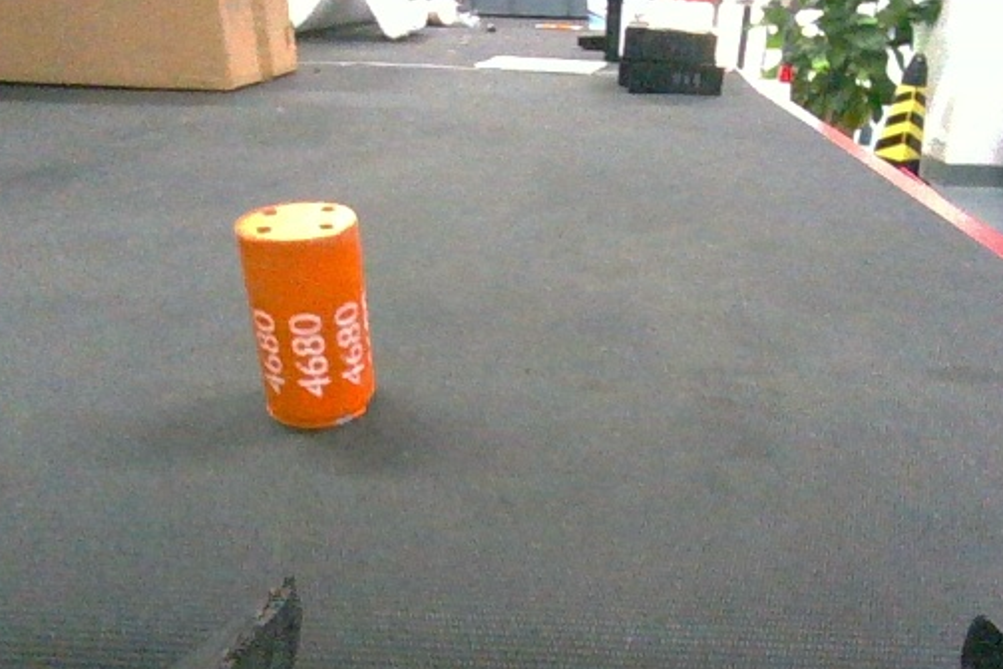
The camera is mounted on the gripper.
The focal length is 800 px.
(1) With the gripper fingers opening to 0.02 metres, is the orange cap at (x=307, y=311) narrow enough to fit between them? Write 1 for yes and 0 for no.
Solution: 0
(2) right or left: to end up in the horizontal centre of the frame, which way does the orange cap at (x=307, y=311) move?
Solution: right
